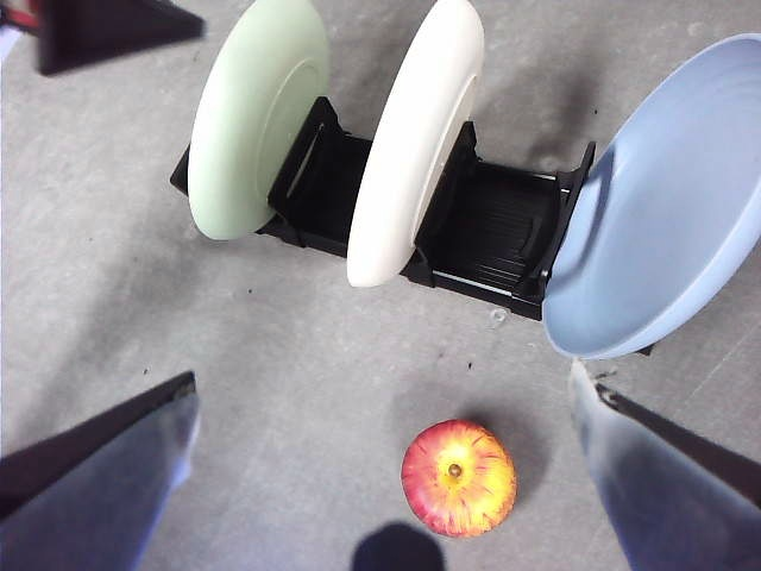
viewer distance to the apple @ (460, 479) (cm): 33
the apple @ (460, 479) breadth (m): 0.07
